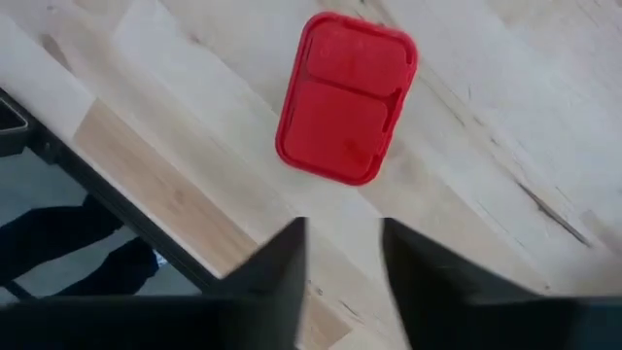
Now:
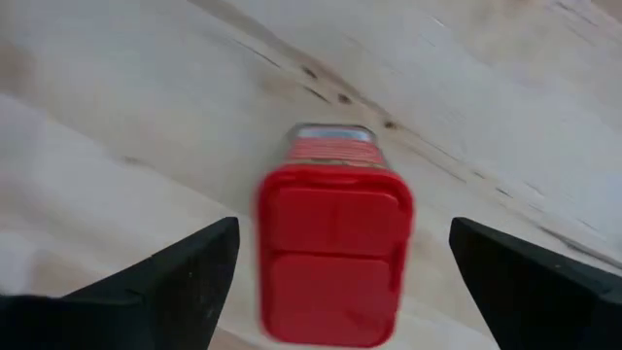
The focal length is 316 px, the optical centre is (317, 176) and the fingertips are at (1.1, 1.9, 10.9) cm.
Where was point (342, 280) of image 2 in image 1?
[349, 112]
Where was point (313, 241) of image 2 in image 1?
[336, 72]
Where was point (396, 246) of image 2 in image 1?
[396, 91]
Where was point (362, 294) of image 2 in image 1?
[362, 128]
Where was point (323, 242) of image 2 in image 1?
[343, 75]
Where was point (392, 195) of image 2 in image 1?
[404, 49]
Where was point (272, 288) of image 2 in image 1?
[294, 106]
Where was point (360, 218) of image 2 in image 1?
[376, 60]
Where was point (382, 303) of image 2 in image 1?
[374, 140]
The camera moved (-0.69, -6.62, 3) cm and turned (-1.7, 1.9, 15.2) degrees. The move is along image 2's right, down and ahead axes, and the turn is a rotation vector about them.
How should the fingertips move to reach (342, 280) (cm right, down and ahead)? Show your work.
Same point in image 1: (349, 112)
Lens distortion: small
Corrected for the turn = (349, 112) rotated by (1.7, -1.9, -15.2) degrees = (320, 98)
Parallax in y = 98 - 280 = -182 px
Pixels from centre = 98 - 176 = -78 px
Depth = (focal length * move down - pixels from centre * move ahead) / parallax = (316 * (-6.62) - (-78) * 3) / (-182) = (-2091.92 - (-234)) / (-182) = -1857.92 / (-182) = 10.2 cm
Right of the camera = (x - centre x) * depth / focal length = (342 - 317) * 10.2 / 316 = 0.8 cm
Down from the camera = (y - centre y) * depth / focal length = (280 - 176) * 10.2 / 316 = 3.4 cm
Offset = (right, down, depth) - fingertips = (0.8, 3.4, 10.2) - (1.1, 1.9, 10.9) = (-0.3, 1.5, -0.7) cm
Is that point where the fingertips would close? maybe
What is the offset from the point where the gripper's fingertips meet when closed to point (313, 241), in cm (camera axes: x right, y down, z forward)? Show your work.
Same point in image 1: (336, 72)
Lens distortion: small
Corrected for the turn = (336, 72) rotated by (1.7, -1.9, -15.2) degrees = (296, 62)
Parallax in y = 62 - 241 = -179 px
Pixels from centre = 62 - 176 = -114 px
Depth = (focal length * move down - pixels from centre * move ahead) / parallax = (316 * (-6.62) - (-114) * 3) / (-179) = (-2091.92 - (-342)) / (-179) = -1749.92 / (-179) = 9.8 cm
Right of the camera = (x - centre x) * depth / focal length = (313 - 317) * 9.8 / 316 = -0.1 cm
Down from the camera = (y - centre y) * depth / focal length = (241 - 176) * 9.8 / 316 = 2.0 cm
Offset = (right, down, depth) - fingertips = (-0.1, 2.0, 9.8) - (1.1, 1.9, 10.9) = (-1.2, 0.1, -1.1) cm
Is that point where the fingertips would close? yes
